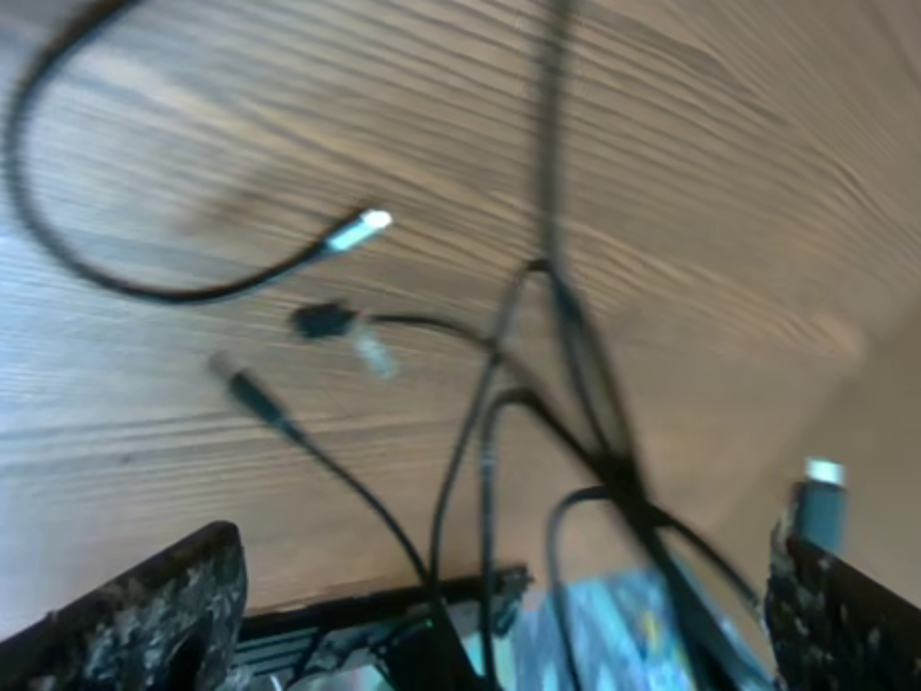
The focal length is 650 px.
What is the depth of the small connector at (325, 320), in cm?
33.0
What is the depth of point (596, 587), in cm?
111.8
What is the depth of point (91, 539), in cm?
35.7
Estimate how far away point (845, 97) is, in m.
0.468
